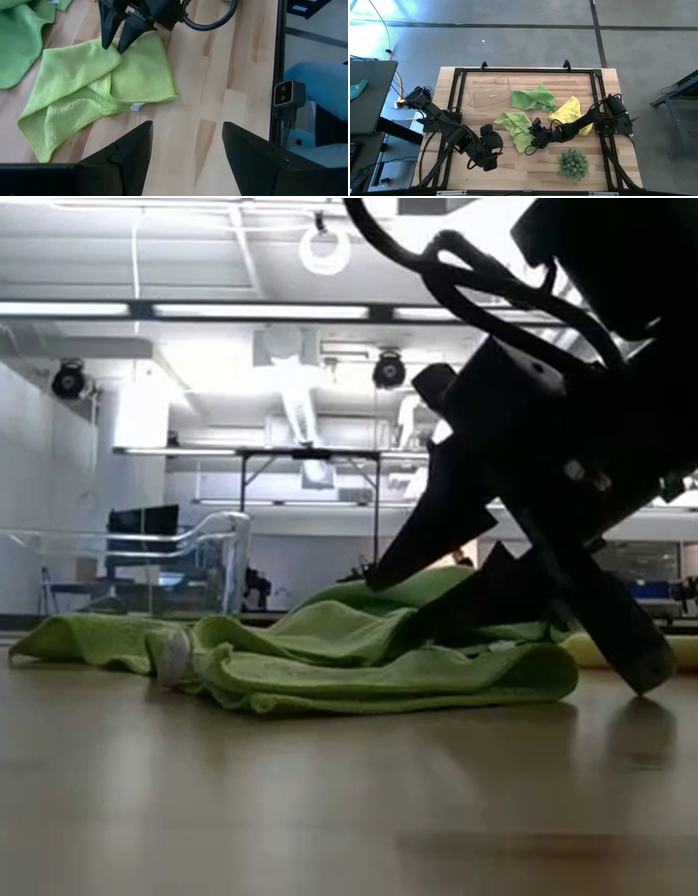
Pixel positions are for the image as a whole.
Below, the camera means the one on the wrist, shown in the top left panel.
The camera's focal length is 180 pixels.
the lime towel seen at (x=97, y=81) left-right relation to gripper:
left
